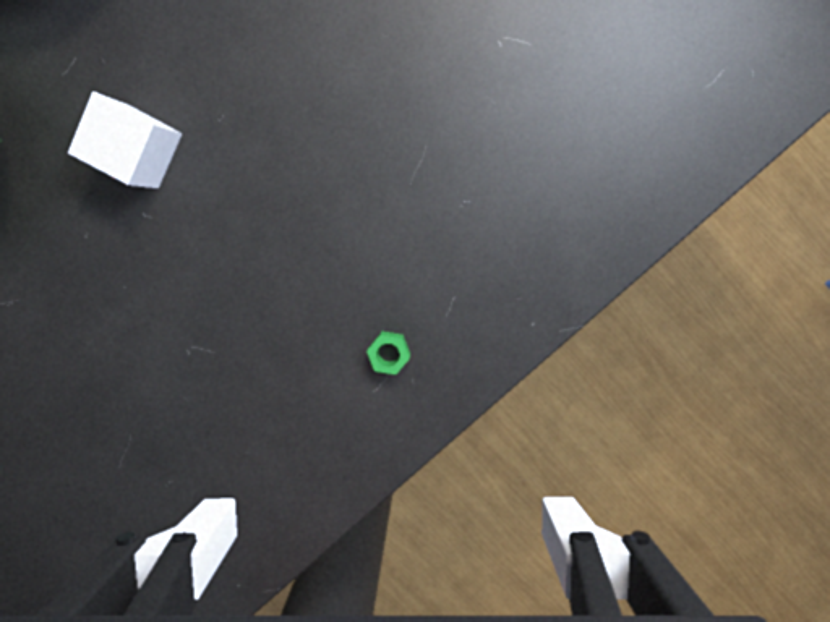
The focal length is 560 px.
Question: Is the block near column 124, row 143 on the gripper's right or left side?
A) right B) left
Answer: B

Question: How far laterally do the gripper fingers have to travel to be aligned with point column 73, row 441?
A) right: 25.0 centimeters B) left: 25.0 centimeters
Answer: B

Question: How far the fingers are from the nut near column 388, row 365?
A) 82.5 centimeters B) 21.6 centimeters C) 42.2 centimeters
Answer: B

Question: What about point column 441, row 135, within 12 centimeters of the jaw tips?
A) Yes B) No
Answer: B

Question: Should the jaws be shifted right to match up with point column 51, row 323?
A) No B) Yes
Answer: A

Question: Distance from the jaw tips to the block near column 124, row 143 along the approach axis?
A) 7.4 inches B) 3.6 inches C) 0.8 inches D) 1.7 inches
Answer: A

